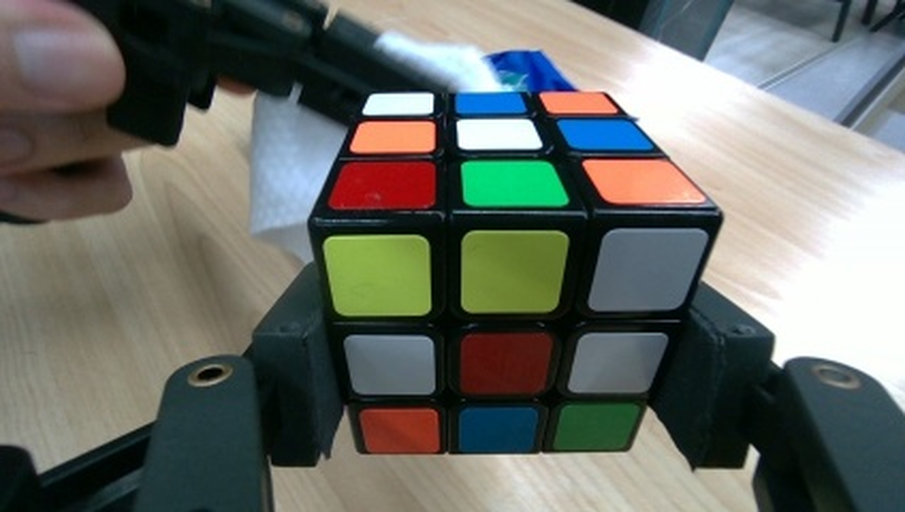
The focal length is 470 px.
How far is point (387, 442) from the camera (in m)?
0.091
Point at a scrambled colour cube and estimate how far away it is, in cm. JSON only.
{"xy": [513, 265], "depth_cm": 6.8}
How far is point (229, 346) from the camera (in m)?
0.195
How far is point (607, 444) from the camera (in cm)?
9.2
